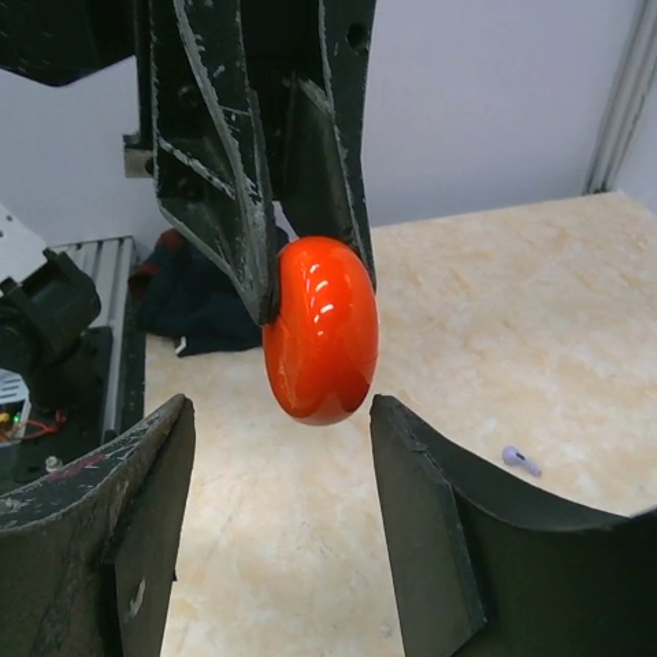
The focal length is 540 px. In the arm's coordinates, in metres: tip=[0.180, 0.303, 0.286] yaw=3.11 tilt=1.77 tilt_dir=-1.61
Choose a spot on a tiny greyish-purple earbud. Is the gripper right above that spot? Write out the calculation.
Tiny greyish-purple earbud: pixel (520, 461)
Spot straight below the gripper: (287, 405)
Offset right in the image ≈ 0.184 m
Offset up in the image ≈ 0.173 m (measured parallel to the ground, though from here the point appears below the landing spot)
Image right, in the arm's axes = (cos(yaw), sin(yaw)) = (cos(3.11), sin(3.11)) = (-1.000, 0.032)
Image up, in the arm's axes = (-sin(yaw), cos(yaw)) = (-0.032, -1.000)
Move = offset right × image right + offset up × image up = 0.184 × (-1.000, 0.032) + 0.173 × (-0.032, -1.000) = (-0.190, -0.167) m
Target = tip + move = (0.180, 0.303) + (-0.190, -0.167) = (-0.010, 0.136) m
Length of the move = √((-0.190)² + (-0.167)²) = 0.253 m
Lined up (within 0.02 m)? 0.253 ≥ 0.02, so no
